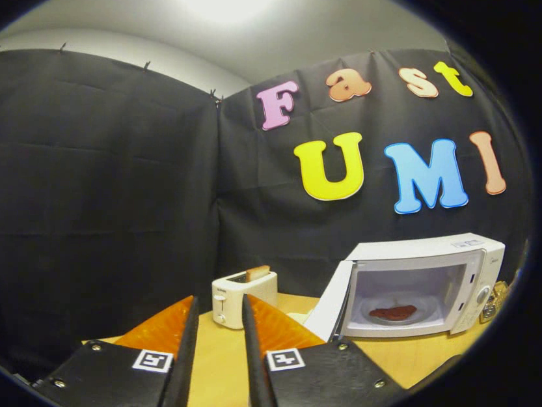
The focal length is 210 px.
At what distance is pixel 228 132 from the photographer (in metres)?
1.145

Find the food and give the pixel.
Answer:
(392, 312)

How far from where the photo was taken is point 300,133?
943 mm

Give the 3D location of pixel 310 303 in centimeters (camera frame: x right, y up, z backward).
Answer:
(15.8, -40.1, -67.8)

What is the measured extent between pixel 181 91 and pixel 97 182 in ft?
2.638

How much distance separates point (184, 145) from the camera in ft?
3.179

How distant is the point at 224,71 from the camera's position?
1952 millimetres

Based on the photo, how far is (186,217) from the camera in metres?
0.906

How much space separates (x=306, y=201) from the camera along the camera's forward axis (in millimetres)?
872

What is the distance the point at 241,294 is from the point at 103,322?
614 mm

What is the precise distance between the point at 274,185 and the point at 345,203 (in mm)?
335

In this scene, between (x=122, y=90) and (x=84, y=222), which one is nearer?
(x=84, y=222)

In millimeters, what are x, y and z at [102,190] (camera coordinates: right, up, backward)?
(-620, 66, -614)

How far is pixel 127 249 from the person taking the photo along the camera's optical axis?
2.179 feet

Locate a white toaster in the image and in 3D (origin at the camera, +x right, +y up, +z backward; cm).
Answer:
[231, 293], at (-8.7, -24.9, -46.7)

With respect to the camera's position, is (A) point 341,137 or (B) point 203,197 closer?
(A) point 341,137

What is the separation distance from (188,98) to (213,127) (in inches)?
10.73

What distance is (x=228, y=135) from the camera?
3.732 ft

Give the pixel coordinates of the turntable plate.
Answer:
(418,305)

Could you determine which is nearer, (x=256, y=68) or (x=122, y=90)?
(x=122, y=90)

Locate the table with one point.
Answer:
(216, 387)
